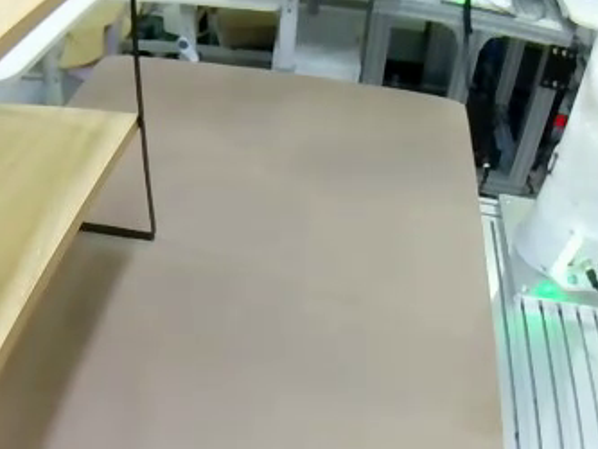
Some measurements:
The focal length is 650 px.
Operator: I want the one farther from the camera, pixel (440, 311) or pixel (124, 417).
Robot: Pixel (440, 311).
Operator: Can you tell me whether pixel (42, 139) or pixel (491, 101) is closer to the camera?
Robot: Pixel (42, 139).
Operator: What's the distance to pixel (272, 266) from the camera position, in centimetres?
Robot: 70.8cm.
